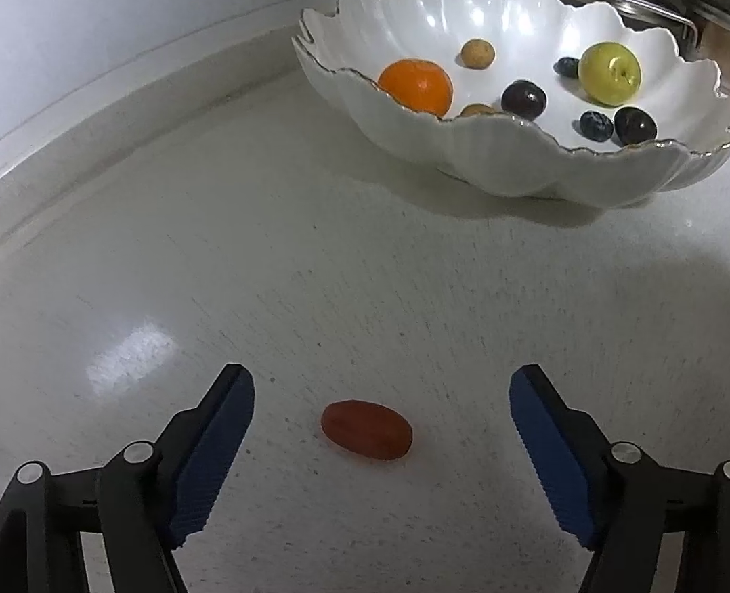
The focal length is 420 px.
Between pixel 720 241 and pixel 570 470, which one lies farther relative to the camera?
pixel 720 241

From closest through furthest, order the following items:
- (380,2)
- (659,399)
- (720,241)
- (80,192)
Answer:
(659,399)
(720,241)
(80,192)
(380,2)

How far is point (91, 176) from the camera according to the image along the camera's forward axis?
0.25 m

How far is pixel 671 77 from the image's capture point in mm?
211

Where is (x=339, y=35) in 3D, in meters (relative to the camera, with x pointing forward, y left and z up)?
(0.234, 0.018, 0.170)

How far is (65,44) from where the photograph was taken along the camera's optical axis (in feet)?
0.61

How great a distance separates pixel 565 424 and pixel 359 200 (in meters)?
0.15

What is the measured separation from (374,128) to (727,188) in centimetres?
24.6

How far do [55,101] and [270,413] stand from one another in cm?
25.9

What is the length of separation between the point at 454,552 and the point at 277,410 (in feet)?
0.25

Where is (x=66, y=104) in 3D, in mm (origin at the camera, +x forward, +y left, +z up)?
(212, 212, 127)

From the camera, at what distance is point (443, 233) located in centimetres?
18.9

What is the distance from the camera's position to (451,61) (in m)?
0.28

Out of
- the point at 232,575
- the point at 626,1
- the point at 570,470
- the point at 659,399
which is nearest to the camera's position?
the point at 570,470

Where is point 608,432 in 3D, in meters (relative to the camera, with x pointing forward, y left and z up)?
(0.125, -0.085, -0.051)

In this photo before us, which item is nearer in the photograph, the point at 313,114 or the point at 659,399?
the point at 659,399

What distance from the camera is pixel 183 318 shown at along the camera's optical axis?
0.17 meters

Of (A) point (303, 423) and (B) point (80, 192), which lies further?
(B) point (80, 192)

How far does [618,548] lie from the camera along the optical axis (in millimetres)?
46

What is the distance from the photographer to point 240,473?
0.423ft

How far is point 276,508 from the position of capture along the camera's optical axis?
12.1cm

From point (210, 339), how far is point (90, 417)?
6.5cm

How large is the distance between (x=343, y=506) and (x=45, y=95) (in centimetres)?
30.2
